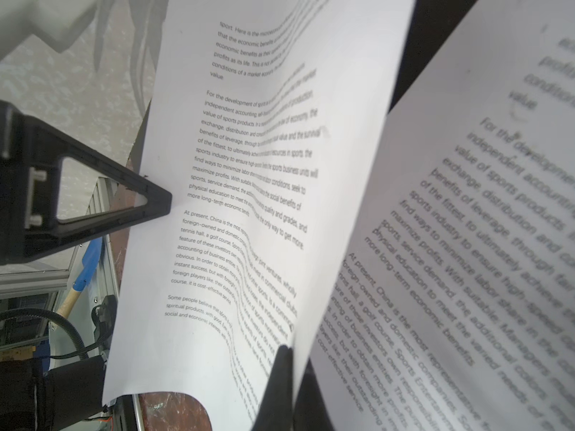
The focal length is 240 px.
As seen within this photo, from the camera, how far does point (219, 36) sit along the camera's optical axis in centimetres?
17.3

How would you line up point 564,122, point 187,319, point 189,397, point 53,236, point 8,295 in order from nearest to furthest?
point 564,122 → point 53,236 → point 187,319 → point 189,397 → point 8,295

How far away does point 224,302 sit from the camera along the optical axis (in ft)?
0.608

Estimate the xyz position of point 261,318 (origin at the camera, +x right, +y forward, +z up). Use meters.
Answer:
(-0.014, 0.127, -0.050)

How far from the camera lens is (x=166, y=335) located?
0.196 metres

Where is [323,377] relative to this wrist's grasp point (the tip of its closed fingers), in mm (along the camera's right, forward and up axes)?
(19, 33, -29)

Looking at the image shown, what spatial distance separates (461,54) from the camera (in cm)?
9.7

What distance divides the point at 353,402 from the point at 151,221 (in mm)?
165

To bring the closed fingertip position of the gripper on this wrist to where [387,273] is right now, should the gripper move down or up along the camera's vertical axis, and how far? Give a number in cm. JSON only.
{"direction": "up", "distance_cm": 2.6}

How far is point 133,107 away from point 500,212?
0.483 metres

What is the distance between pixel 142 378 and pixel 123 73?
0.380 meters

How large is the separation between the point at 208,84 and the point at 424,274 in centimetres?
17.6

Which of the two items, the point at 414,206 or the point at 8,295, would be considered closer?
the point at 414,206

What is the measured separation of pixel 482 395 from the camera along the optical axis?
86 millimetres

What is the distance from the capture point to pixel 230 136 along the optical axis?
17.8 cm

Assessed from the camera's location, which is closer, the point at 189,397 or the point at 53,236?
the point at 53,236

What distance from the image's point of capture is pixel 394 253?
0.355 ft

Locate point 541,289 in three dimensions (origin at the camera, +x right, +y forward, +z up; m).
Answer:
(0.083, 0.078, -0.023)

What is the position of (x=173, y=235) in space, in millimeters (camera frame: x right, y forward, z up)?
(-85, 182, -14)

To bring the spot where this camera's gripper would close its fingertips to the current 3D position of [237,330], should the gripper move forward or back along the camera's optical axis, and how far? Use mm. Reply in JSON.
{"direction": "forward", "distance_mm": 68}

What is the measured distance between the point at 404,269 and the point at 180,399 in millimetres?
236

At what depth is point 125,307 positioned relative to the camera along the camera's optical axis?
186 mm

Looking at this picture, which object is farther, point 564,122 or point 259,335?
point 259,335

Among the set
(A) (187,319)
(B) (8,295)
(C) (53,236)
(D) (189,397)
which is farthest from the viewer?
(B) (8,295)

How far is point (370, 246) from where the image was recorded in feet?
0.378

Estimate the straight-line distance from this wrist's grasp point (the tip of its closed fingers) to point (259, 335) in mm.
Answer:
37

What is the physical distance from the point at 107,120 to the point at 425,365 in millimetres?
501
